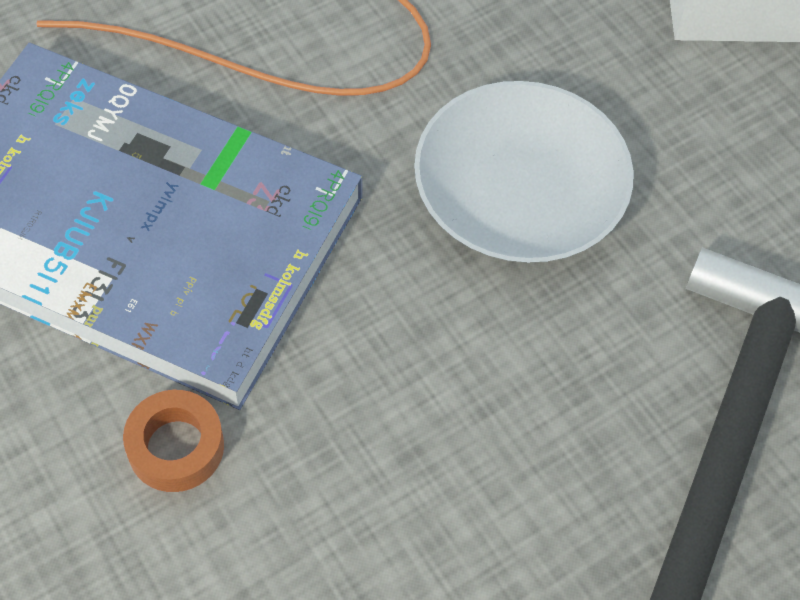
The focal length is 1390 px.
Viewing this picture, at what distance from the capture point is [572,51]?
939mm

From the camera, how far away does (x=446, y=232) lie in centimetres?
86.6

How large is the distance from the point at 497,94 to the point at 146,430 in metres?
0.31

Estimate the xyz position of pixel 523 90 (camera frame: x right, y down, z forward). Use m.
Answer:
(0.079, -0.134, 0.893)

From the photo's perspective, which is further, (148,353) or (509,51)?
(509,51)

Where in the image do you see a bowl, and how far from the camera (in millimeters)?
[524,171], 885 millimeters

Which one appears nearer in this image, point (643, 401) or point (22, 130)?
point (643, 401)

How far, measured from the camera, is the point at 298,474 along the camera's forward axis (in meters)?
0.79

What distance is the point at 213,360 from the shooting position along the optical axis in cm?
79.0

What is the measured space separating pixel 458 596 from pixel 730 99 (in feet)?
1.27

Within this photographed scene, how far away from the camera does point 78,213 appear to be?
83.6 centimetres

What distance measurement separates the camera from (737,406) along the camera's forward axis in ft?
2.58

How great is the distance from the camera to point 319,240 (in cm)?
83.1

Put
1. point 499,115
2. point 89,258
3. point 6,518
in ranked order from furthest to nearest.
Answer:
point 499,115, point 89,258, point 6,518

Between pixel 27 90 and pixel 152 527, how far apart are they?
0.977 ft

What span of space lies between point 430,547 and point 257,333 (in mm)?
156

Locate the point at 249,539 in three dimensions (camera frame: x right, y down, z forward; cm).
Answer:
(-8.3, 13.2, 76.5)

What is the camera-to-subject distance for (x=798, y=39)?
94.5cm
